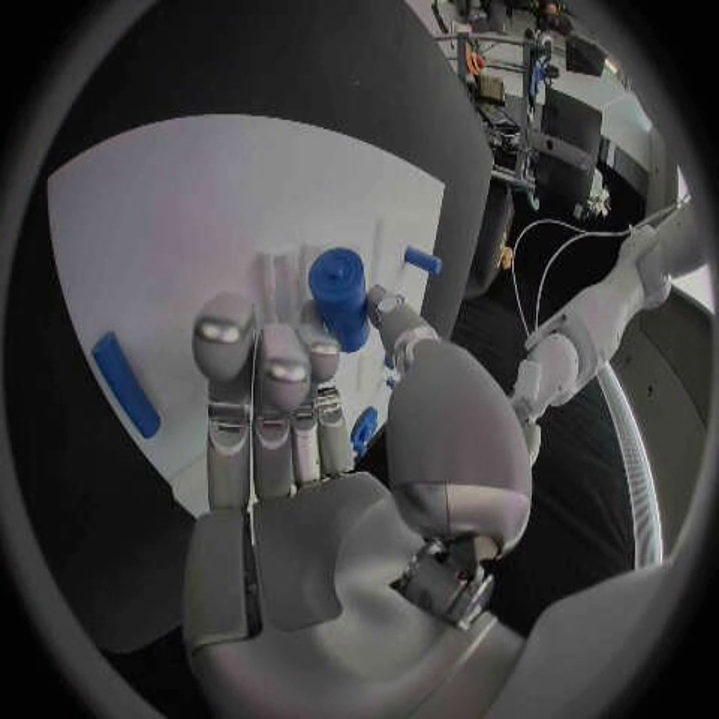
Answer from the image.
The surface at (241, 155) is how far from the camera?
The depth is 7.5 centimetres.
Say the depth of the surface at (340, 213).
Somewhere near 13.6 centimetres.
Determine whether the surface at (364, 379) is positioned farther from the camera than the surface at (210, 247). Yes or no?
Yes
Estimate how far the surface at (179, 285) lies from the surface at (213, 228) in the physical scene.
Best guess: 3.0 centimetres.
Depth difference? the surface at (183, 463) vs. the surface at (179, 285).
3.3 centimetres more distance.
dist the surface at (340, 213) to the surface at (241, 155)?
Estimated: 7.9 centimetres.
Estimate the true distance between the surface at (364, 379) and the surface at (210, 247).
Roughly 21.5 centimetres in a straight line.
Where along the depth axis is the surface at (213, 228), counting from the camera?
8.1 centimetres or so.
